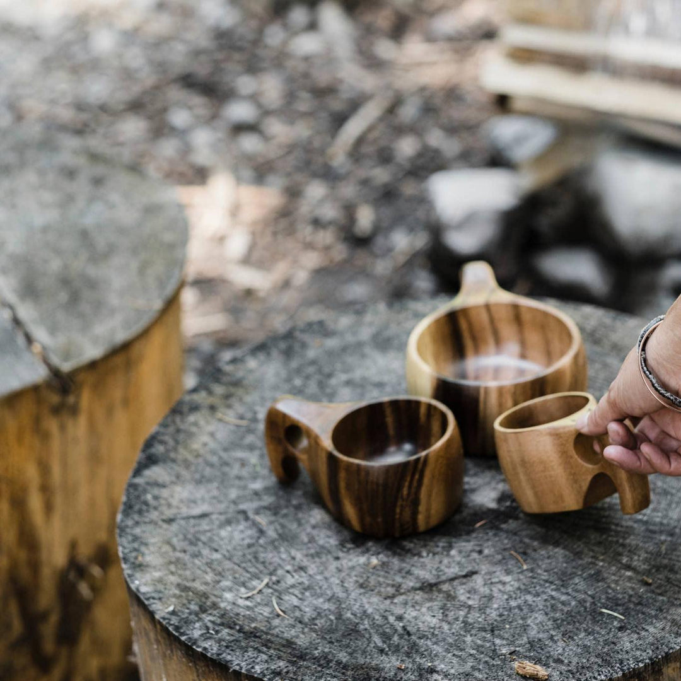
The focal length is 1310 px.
I'm trying to tell which is farther from the camera, the cup rim at (503, 302) or the gray stone at (473, 192).
the gray stone

Along whichever side is longest, how long is the cup rim at (503, 302)? (Unit: m)
0.11 m

Would a ruler show the large wooden cup at (372, 459) as wider than 0.05 m?
yes

To grasp the rock at (475, 220), what opening width is needed? (Unit: m)
0.10 m

What's the depth of the wood chip at (359, 125) in this frame? (Unit: m)
1.81 m

longest dimension the large wooden cup at (372, 459)
(Unit: m)
0.13 m

